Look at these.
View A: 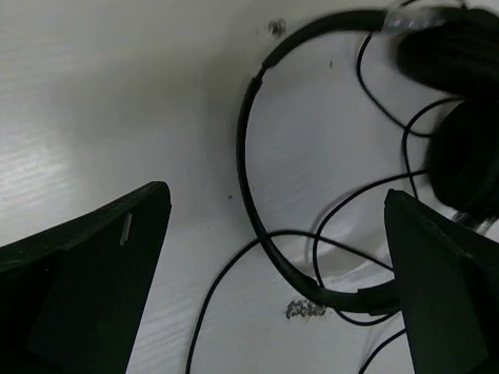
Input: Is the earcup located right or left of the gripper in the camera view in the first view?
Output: right
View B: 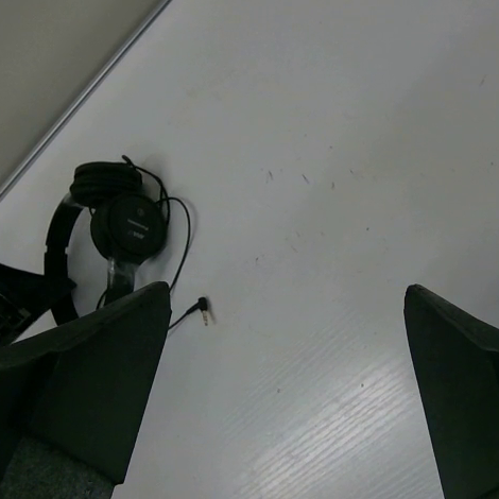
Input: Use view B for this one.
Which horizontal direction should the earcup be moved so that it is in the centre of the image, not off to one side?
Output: right
